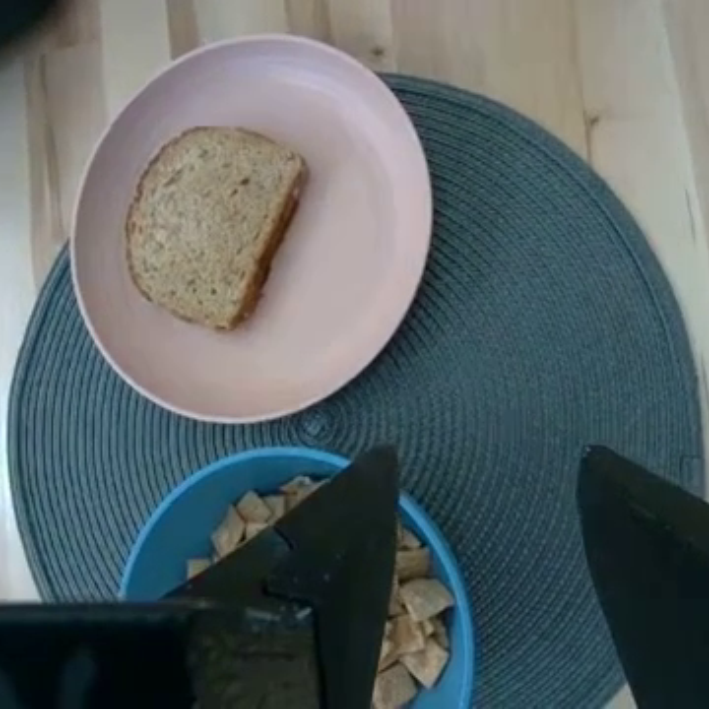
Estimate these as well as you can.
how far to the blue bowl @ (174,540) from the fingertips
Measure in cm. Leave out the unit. 21.5
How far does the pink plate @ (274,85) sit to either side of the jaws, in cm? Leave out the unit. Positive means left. 9.3
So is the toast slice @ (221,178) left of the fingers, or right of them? left
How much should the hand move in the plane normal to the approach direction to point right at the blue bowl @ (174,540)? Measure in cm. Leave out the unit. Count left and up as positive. (12.2, -11.2)
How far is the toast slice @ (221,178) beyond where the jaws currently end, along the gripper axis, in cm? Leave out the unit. 24.1
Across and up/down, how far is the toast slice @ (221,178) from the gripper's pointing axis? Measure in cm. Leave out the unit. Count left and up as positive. (11.8, 3.2)
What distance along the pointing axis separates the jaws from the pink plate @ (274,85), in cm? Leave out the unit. 26.4
